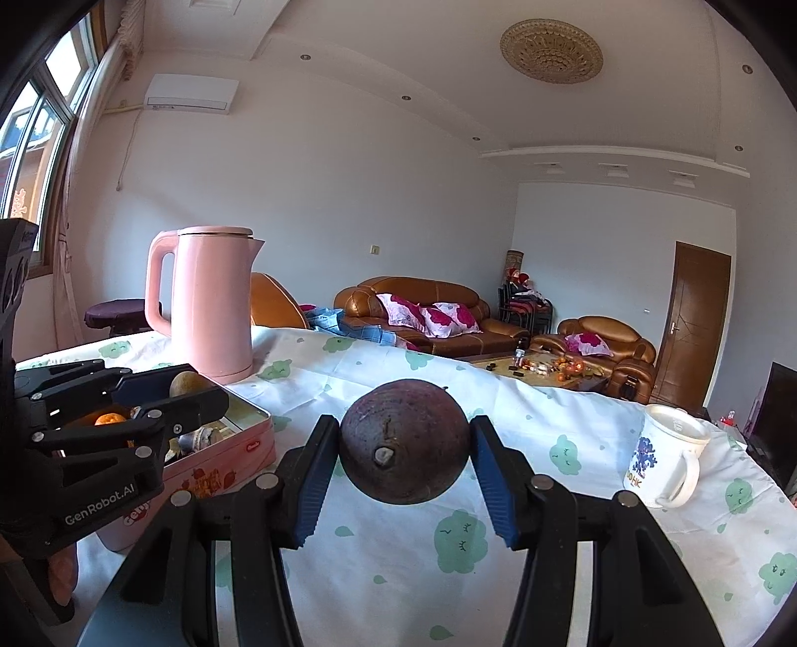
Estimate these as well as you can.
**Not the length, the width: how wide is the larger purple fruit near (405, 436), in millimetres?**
47 millimetres.

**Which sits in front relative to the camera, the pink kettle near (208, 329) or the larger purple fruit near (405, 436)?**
The larger purple fruit.

